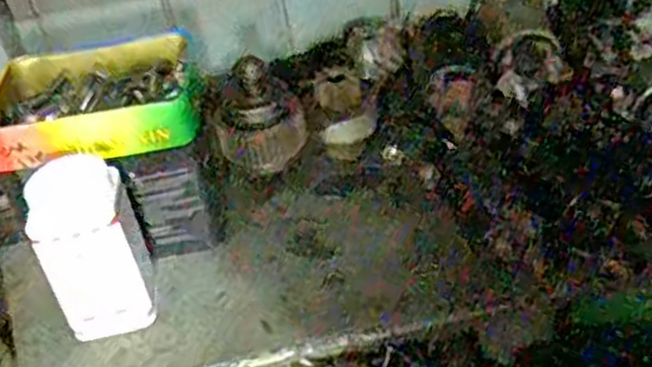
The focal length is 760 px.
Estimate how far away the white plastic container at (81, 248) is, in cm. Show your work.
Endpoints: (59, 158), (123, 335)
Real size: about 11.1 cm
Apparent size = sqrt((123 - 59)^2 + (335 - 158)^2) = 188 px
Depth = focal length * real size / apparent size = 760 * 11.1 / 188 = 44.9 cm
